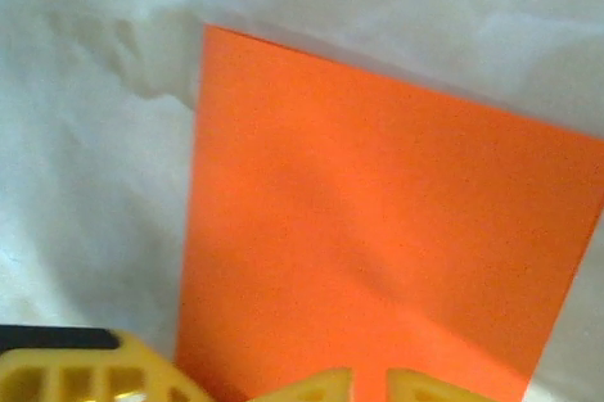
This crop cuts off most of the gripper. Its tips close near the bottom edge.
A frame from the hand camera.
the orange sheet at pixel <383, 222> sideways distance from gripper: Right: 3 mm.
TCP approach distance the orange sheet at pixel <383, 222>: 29 mm.
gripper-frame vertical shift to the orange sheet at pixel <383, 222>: Up: 20 mm.
